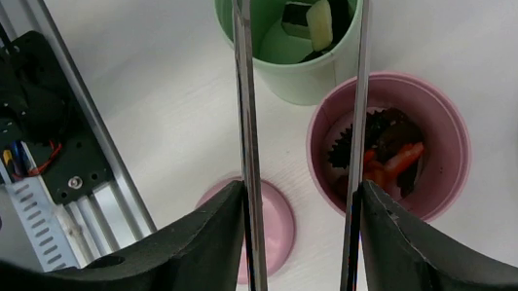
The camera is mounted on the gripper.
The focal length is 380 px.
Q: Moving right, would the gripper be retreating from the green cup at pixel [290, 89]? (yes/no)
A: yes
Q: If the robot picked up the roll at pixel [314, 19] and carried it over to the green cup at pixel [290, 89], would it move up or down in the image?
A: down
Q: Does a forward translation of 10 cm carry the gripper's fingertips past the point level with the green cup at pixel [290, 89]? (yes/no)
A: no
